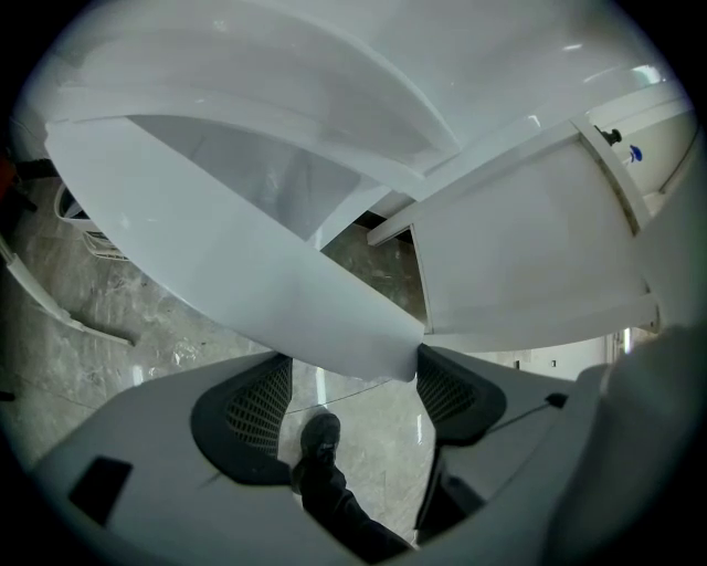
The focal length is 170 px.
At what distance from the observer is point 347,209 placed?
20.7 cm

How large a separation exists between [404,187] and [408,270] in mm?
711

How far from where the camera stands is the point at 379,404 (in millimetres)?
507

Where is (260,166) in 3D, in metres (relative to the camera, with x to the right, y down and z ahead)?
(-0.194, -0.229, 0.276)

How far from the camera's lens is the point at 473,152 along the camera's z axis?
8.6cm

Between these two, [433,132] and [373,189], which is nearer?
[433,132]

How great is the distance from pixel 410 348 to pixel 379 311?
0.031 m

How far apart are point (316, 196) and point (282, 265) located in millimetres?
231

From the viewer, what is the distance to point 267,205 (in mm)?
369

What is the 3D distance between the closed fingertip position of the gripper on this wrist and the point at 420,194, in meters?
0.136

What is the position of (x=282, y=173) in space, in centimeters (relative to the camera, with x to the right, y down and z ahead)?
(-15.6, -22.6, 30.6)

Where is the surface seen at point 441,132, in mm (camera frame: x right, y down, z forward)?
(51, -87, 73)

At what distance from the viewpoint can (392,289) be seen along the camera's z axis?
0.691m

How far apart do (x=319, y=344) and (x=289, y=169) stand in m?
0.367

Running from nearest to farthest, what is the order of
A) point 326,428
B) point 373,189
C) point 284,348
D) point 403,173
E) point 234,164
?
point 284,348 < point 403,173 < point 373,189 < point 234,164 < point 326,428

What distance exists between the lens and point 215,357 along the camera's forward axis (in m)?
0.290

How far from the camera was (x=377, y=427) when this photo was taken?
18.68 inches

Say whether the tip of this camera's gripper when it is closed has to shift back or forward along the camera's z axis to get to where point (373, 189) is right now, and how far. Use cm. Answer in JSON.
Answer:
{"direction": "forward", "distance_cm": 6.5}

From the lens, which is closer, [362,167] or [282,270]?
[282,270]

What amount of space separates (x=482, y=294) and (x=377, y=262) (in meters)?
0.407

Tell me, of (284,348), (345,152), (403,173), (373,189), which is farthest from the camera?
(373,189)

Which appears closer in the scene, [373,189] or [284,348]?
[284,348]

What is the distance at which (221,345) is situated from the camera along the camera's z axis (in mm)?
306

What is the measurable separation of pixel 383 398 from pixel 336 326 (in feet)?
2.057

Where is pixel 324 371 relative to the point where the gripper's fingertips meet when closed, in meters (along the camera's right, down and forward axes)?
(-0.095, 0.214, 0.323)

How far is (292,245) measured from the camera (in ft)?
0.215

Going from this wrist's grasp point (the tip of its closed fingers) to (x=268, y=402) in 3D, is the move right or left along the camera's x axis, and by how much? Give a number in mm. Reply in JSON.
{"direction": "left", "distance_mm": 45}
